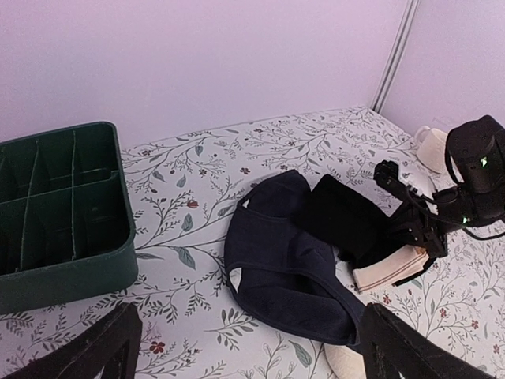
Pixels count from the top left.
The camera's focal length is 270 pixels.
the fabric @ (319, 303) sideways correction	right: 2.7 inches
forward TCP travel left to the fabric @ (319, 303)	4.2 inches
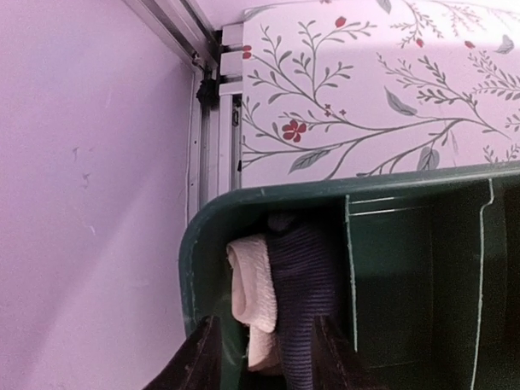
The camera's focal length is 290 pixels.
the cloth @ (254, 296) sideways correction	left: 0.2 inches
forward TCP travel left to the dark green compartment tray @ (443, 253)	1.9 inches
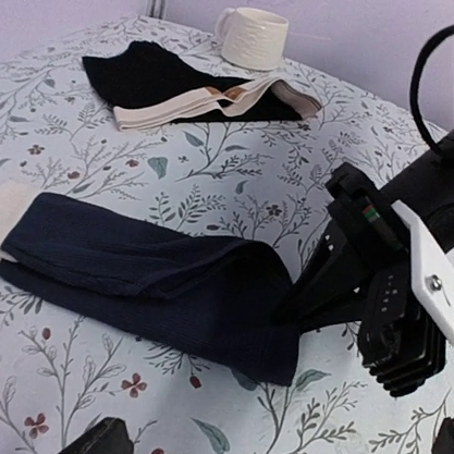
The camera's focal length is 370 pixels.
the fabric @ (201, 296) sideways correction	left: 2.1 inches
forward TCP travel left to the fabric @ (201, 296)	5.5 inches
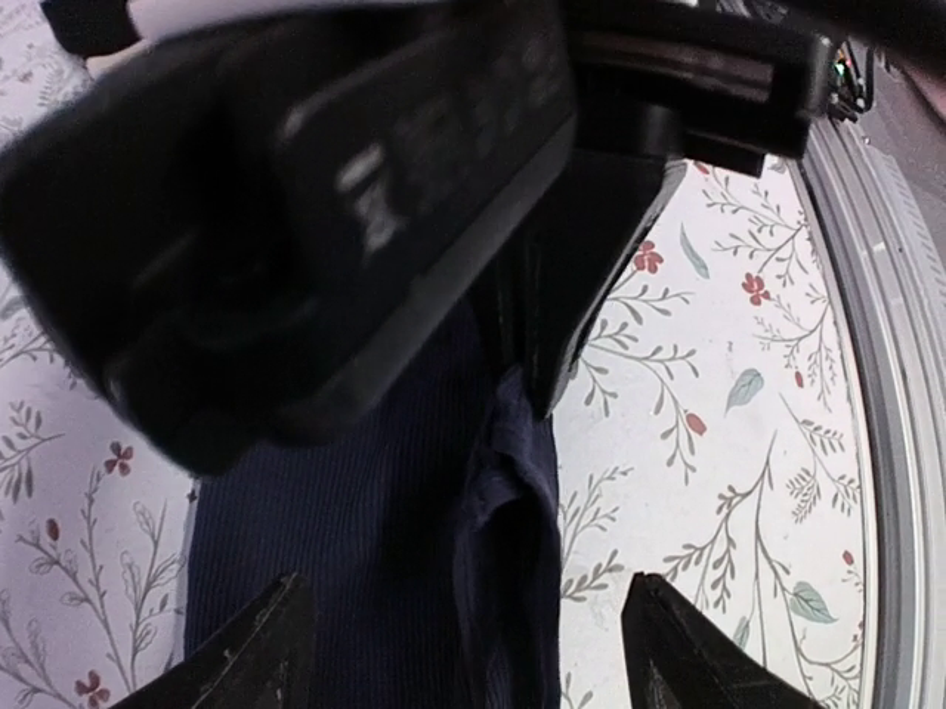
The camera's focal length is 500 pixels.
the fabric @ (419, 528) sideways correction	left: 0.6 inches
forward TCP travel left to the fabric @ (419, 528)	1.8 inches
